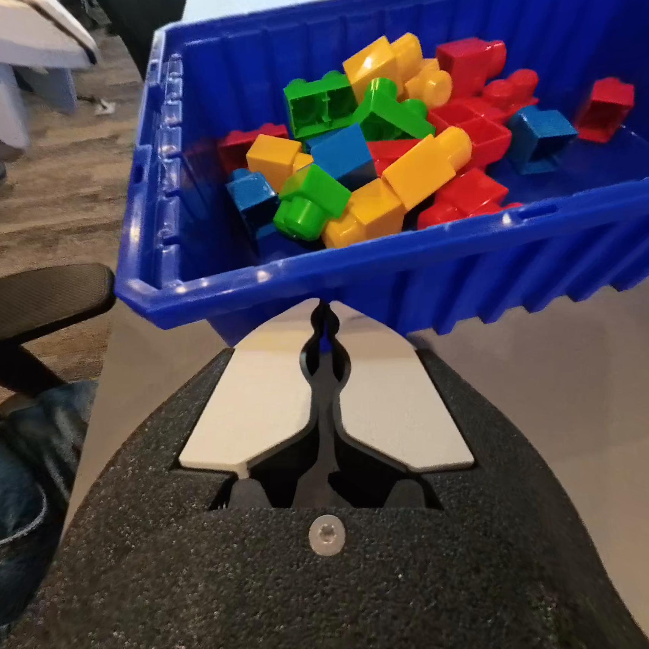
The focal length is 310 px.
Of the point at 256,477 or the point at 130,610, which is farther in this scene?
the point at 256,477

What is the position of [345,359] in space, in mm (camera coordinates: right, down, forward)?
(7, 11, 93)

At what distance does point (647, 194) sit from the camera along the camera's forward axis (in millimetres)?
110

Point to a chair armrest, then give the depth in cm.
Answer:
(31,307), 31.4 cm

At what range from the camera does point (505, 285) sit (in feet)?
0.55

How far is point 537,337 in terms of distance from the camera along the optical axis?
19.3 cm

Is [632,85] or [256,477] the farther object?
[632,85]

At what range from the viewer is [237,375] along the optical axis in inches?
3.35

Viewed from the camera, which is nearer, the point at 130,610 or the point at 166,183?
the point at 130,610

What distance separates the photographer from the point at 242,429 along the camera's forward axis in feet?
0.23

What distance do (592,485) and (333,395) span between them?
13.8cm

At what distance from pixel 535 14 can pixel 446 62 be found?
0.10 metres

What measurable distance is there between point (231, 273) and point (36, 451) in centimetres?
30.8

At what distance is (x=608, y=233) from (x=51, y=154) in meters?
2.61

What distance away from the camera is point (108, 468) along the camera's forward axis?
0.205 ft

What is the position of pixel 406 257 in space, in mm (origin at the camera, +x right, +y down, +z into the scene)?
(29, -24, 107)

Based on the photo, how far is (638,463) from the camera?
0.15 meters

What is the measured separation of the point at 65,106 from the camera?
0.578 ft
